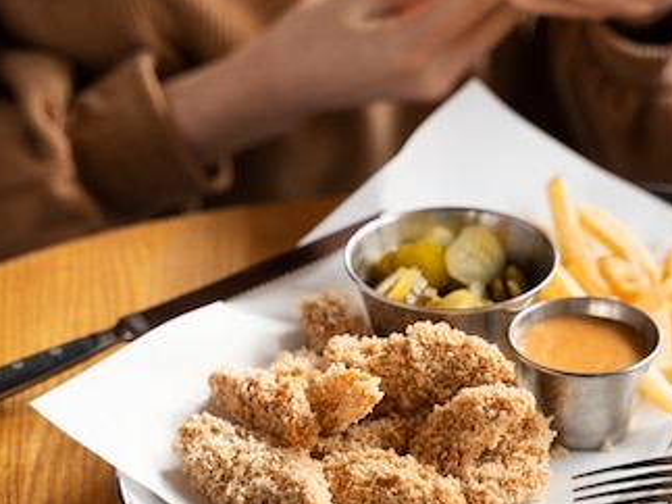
Input: What's the distance to the fried chicken piece near <423, 363> from the camera position?
Output: 945 millimetres.
Input: Give the depth of the small metal bowl near <454, 217> relative to the camera.
Output: 1055 millimetres.
Input: How far off is the knife from whoever took this picture?
Output: 1025 millimetres.
Input: For this image, determine the depth of the point at <394, 303>.
Output: 997 millimetres.
Input: How far do you reckon the fried chicken piece near <423, 363> is from the knife near <146, 321>?
Output: 139 millimetres.
Input: Of the point at <63, 223> and the point at <219, 334>, which sits deeper in the scene?
Output: The point at <63, 223>.
Input: At what distance from the camera does the point at <625, 325> appear?
Output: 994 millimetres.
